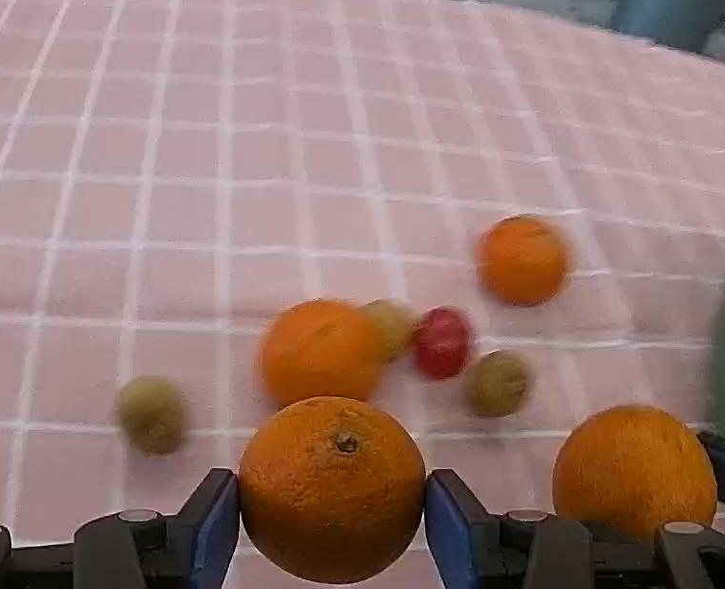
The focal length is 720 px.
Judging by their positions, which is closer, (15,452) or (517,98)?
(15,452)

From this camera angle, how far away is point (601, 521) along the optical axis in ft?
0.549

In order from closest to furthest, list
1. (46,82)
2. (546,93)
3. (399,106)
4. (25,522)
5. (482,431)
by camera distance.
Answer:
1. (25,522)
2. (482,431)
3. (46,82)
4. (399,106)
5. (546,93)

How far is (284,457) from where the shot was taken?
14.0cm

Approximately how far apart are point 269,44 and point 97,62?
0.377 feet

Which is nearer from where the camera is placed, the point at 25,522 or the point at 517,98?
the point at 25,522

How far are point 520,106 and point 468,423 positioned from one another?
25.8cm

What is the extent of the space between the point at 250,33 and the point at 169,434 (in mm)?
309

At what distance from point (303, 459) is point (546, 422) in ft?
0.614

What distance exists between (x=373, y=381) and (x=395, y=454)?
120mm

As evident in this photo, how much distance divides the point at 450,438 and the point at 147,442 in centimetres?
12.0

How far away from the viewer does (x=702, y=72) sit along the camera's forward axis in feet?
1.953

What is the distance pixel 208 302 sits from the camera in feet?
0.996

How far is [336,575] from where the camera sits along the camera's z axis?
141 millimetres

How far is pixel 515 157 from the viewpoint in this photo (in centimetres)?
42.3

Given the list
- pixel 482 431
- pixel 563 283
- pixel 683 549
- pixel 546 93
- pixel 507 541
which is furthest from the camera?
pixel 546 93

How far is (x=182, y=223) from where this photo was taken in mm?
330

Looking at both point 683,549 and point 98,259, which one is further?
point 98,259

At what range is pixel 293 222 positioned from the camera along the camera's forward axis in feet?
1.135

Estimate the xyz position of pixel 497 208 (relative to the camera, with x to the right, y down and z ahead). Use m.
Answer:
(0.074, -0.047, 0.388)

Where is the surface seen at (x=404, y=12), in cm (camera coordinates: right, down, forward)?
(3.3, -21.6, 52.1)

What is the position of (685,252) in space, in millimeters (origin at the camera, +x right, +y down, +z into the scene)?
(195, -26, 402)

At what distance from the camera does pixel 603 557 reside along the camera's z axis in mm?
94
